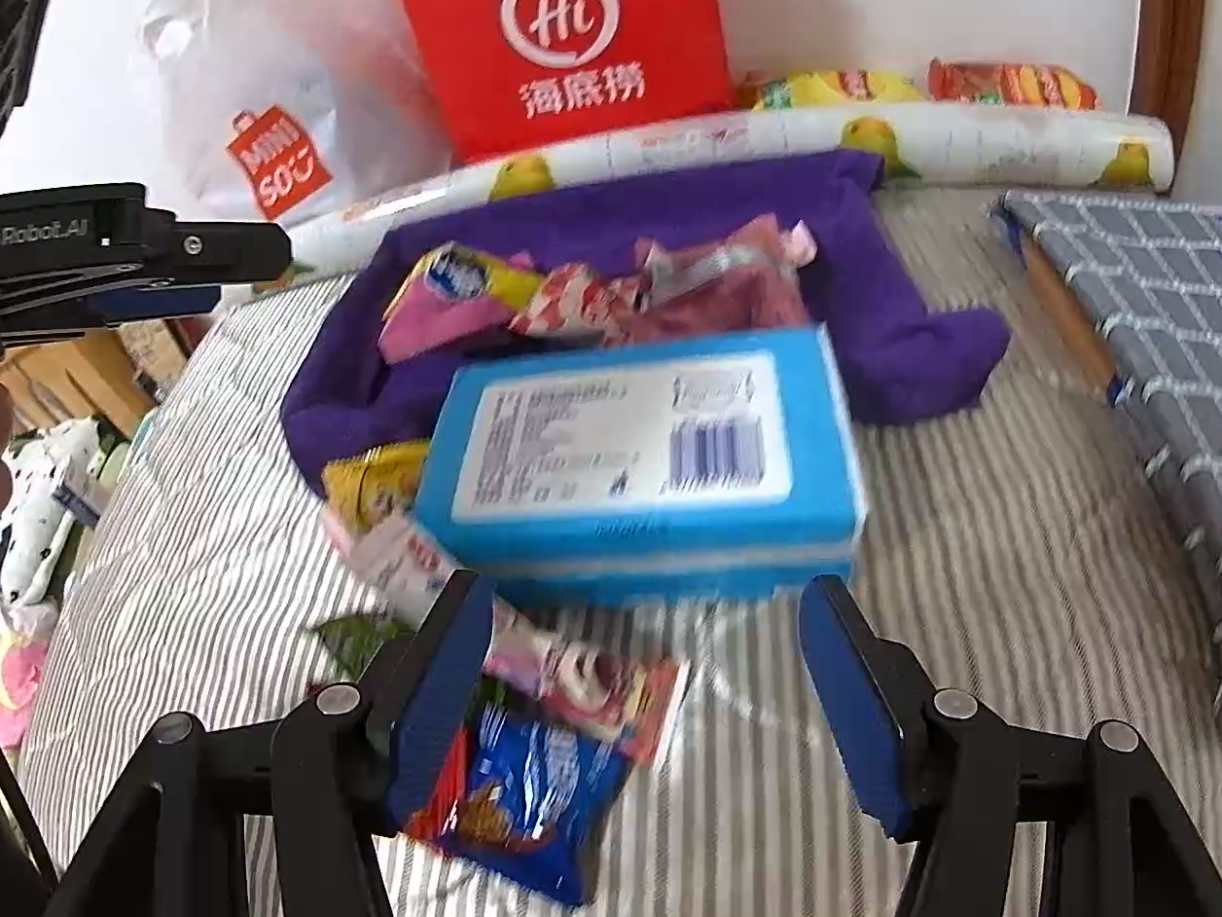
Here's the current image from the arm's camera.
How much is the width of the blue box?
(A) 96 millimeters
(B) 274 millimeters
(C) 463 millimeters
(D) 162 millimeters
(A) 96 millimeters
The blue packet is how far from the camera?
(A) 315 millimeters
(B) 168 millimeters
(B) 168 millimeters
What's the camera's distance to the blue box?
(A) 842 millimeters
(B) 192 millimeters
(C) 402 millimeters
(B) 192 millimeters
